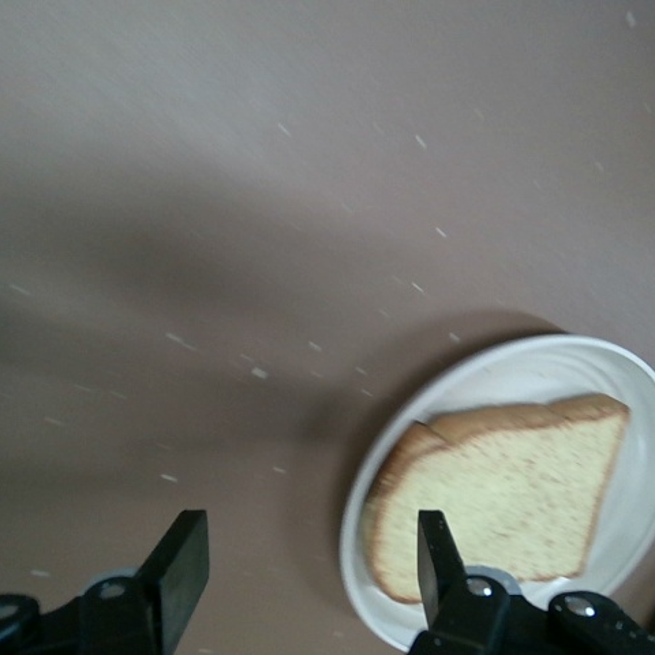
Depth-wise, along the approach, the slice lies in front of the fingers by 11.1 centimetres.
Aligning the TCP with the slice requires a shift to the right.
